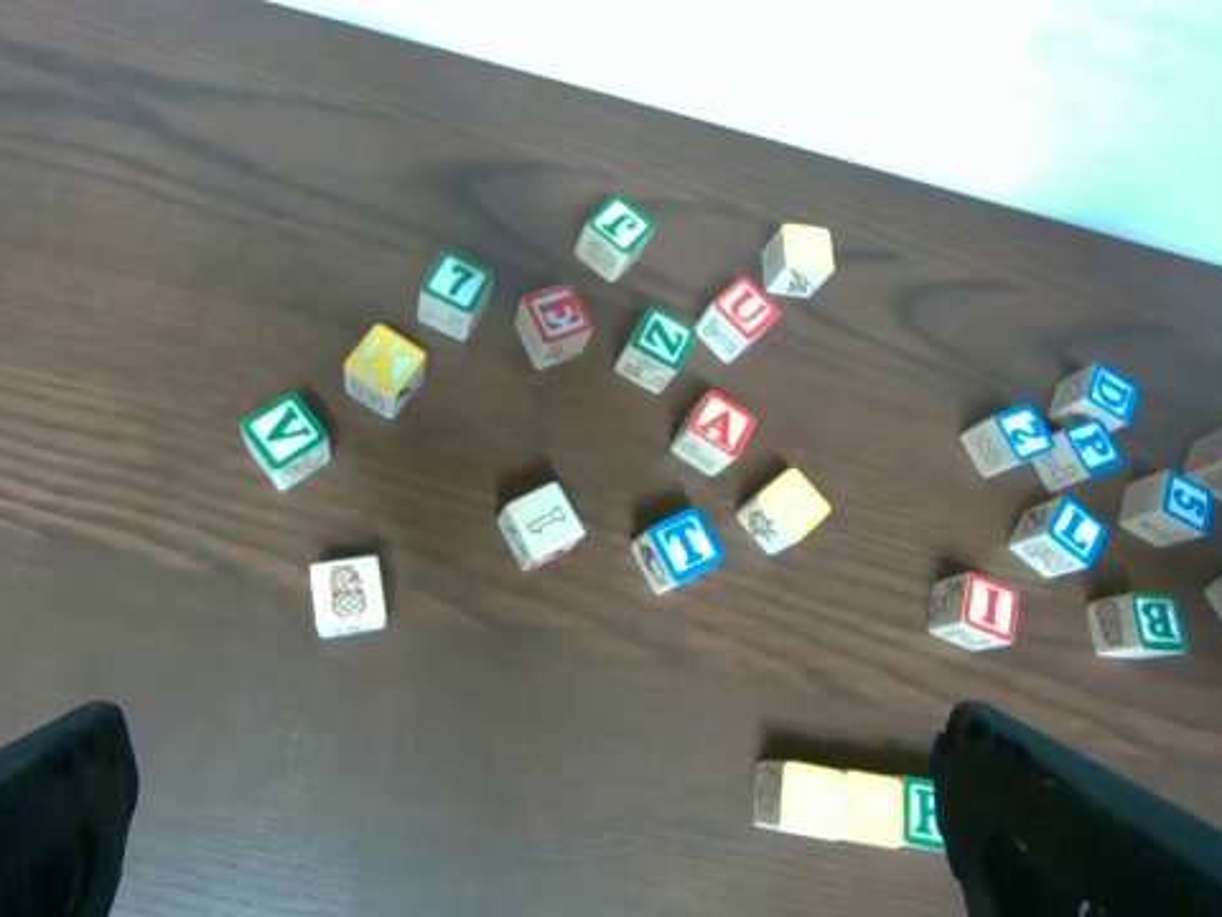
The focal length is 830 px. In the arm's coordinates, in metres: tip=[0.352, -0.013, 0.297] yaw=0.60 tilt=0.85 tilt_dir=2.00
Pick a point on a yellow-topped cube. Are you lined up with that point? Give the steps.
Yellow-topped cube: pixel (785, 510)
Spot straight below the gripper: (389, 778)
Gap right in the image ≈ 0.188 m
Gap up in the image ≈ 0.129 m
Image right, in the arm's axes = (cos(yaw), sin(yaw)) = (cos(0.60), sin(0.60)) = (0.825, 0.565)
Image up, in the arm's axes = (-sin(yaw), cos(yaw)) = (-0.565, 0.825)
Move = gap right × image right + gap up × image up = 0.188 × (0.825, 0.565) + 0.129 × (-0.565, 0.825) = (0.082, 0.213) m
Target = tip + move = (0.352, -0.013) + (0.082, 0.213) = (0.434, 0.200) m
Length of the move = √(0.082² + 0.213²) = 0.228 m
Lined up (within 0.02 m)? 0.228 ≥ 0.02, so no
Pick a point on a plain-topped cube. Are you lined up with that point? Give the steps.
Plain-topped cube: pixel (540, 526)
Spot straight below the gripper: (389, 778)
Gap right in the image ≈ 0.062 m
Gap up in the image ≈ 0.113 m
Image right, in the arm's axes = (cos(yaw), sin(yaw)) = (cos(0.60), sin(0.60)) = (0.825, 0.565)
Image up, in the arm's axes = (-sin(yaw), cos(yaw)) = (-0.565, 0.825)
Move = gap right × image right + gap up × image up = 0.062 × (0.825, 0.565) + 0.113 × (-0.565, 0.825) = (-0.013, 0.128) m
Target = tip + move = (0.352, -0.013) + (-0.013, 0.128) = (0.339, 0.115) m
Length of the move = √((-0.013)² + 0.128²) = 0.129 m
Lined up (within 0.02 m)? 0.129 ≥ 0.02, so no
